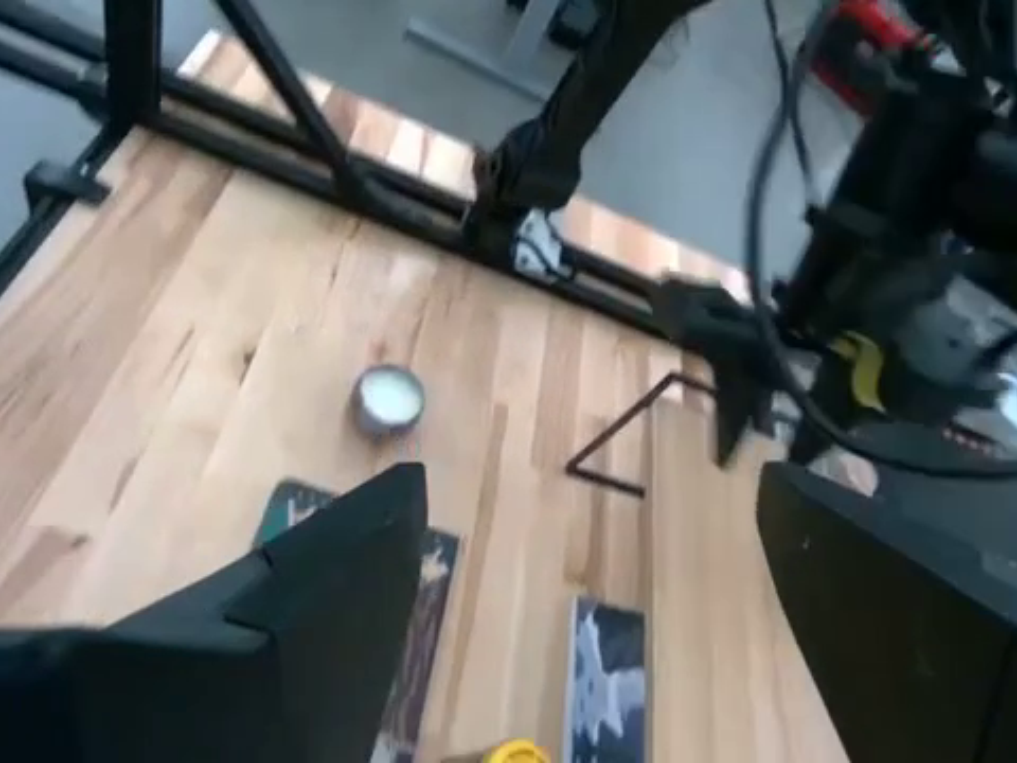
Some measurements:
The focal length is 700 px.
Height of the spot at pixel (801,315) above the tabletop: 34.3 cm
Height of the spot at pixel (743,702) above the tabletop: 14.7 cm
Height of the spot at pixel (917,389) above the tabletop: 37.0 cm
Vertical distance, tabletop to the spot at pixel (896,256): 39.2 cm
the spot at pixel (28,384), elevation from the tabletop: 0.0 cm
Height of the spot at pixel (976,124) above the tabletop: 44.5 cm
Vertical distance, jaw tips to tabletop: 44.2 cm
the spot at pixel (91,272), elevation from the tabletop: 0.0 cm
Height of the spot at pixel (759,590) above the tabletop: 14.5 cm
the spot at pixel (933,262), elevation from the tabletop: 39.8 cm
